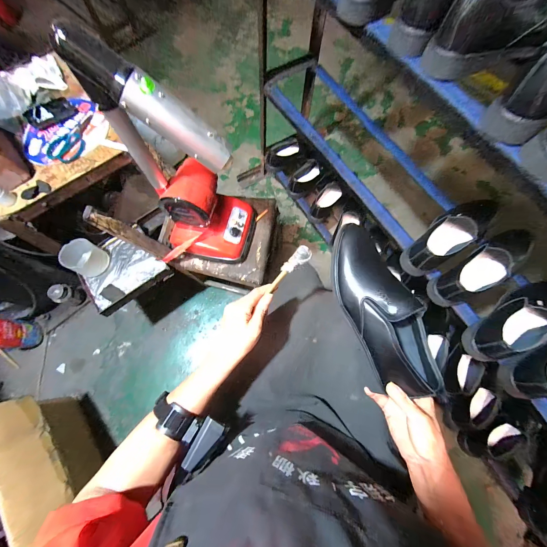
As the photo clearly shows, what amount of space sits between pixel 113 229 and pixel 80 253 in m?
0.246

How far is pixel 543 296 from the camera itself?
22.87 inches

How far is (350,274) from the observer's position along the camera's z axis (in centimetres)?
37.9

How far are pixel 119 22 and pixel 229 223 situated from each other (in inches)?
59.27

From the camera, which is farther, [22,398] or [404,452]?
[22,398]

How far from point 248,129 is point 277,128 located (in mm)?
185

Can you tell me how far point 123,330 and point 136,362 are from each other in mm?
125

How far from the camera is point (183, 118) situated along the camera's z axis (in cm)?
37.8

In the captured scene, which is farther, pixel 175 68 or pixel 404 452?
pixel 175 68

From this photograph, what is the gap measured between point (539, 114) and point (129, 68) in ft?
1.777

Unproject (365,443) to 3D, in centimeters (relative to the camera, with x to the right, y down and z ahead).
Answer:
(15.7, 29.2, 42.9)

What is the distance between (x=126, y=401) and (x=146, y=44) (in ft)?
5.875

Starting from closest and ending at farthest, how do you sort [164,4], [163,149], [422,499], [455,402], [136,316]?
[422,499]
[163,149]
[455,402]
[136,316]
[164,4]

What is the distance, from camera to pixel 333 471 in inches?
11.62

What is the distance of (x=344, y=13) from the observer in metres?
0.423

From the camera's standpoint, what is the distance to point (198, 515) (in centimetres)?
21.3

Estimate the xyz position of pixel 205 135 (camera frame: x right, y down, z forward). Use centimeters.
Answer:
(-10.8, -22.0, 39.7)

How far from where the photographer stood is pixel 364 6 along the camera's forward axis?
398 mm

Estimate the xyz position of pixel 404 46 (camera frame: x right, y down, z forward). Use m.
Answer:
(0.200, -0.348, 0.383)

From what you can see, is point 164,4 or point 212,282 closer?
point 212,282

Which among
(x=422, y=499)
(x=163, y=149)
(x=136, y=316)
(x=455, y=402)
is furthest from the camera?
(x=136, y=316)

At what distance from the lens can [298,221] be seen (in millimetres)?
1088

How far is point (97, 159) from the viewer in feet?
1.991
